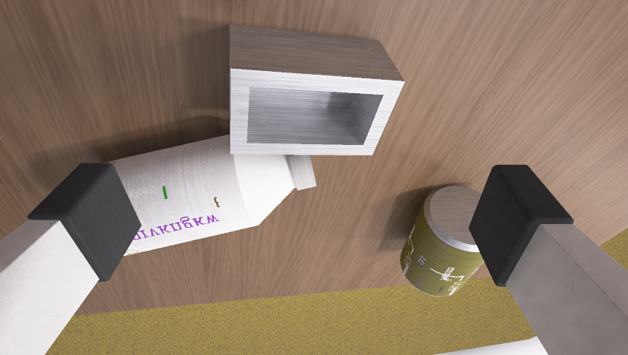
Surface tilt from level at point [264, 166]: 68 degrees
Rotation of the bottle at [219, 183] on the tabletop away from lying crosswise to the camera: 8 degrees
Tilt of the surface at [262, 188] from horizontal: 44 degrees
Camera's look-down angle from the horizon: 40 degrees
